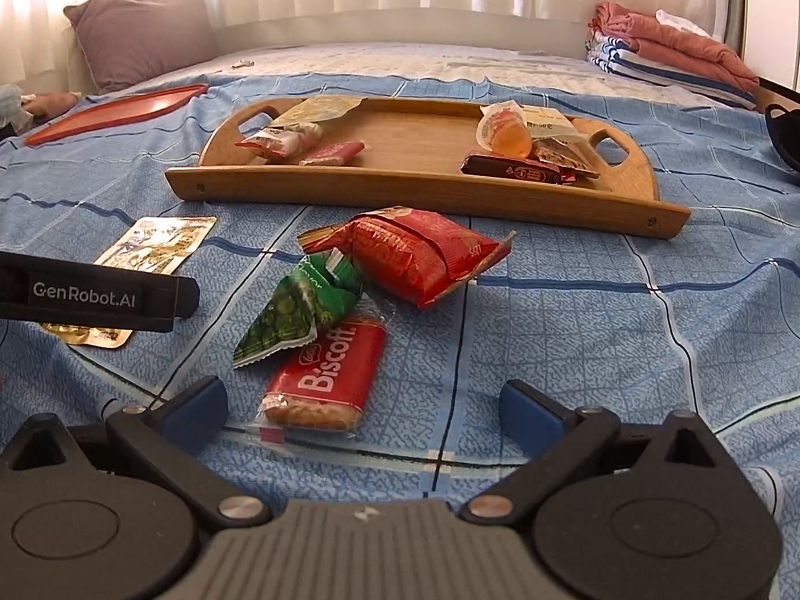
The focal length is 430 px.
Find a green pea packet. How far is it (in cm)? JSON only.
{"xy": [298, 311], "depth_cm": 15.8}
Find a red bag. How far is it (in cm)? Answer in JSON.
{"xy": [406, 255], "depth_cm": 17.6}
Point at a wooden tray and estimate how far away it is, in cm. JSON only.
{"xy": [430, 191], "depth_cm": 26.4}
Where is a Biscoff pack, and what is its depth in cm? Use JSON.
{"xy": [329, 375], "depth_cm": 14.8}
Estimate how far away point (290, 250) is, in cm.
23.6
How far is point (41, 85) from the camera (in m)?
0.963
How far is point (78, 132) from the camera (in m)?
0.589
